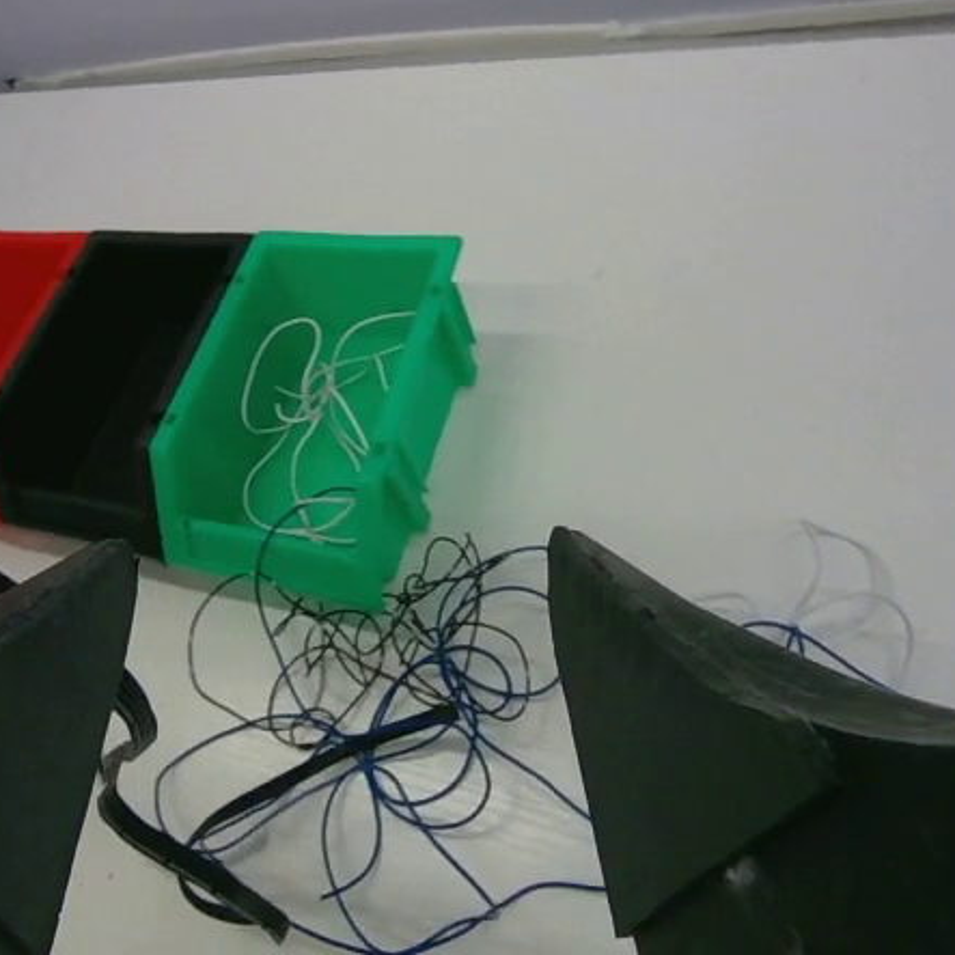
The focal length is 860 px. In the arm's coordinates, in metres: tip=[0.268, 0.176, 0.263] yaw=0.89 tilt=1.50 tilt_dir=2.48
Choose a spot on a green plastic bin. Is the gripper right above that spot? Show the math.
Green plastic bin: at (337, 281)
Spot straight below the gripper: (559, 830)
Gap right in the image ≈ -0.073 m
Gap up in the image ≈ 0.268 m
Image right, in the arm's axes = (cos(yaw), sin(yaw)) = (cos(0.89), sin(0.89)) = (0.629, 0.777)
Image up, in the arm's axes = (-sin(yaw), cos(yaw)) = (-0.777, 0.629)
Move = gap right × image right + gap up × image up = -0.073 × (0.629, 0.777) + 0.268 × (-0.777, 0.629) = (-0.254, 0.112) m
Goal = tip + move = (0.268, 0.176) + (-0.254, 0.112) = (0.014, 0.288) m
Length of the move = √((-0.254)² + 0.112²) = 0.278 m
Lined up (within 0.02 m)? 0.278 ≥ 0.02, so no
